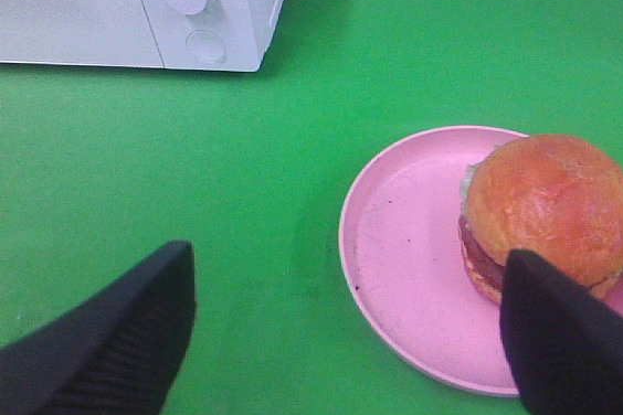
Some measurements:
Q: Would the pink plate @ (409,237) be on the left or right hand side of a person facing the camera head-on?
Options: right | left
A: left
Q: Which word, right or left, makes 'the burger @ (551,210) is not to the ___ of the gripper' true from the camera's view?
Options: left | right
A: left
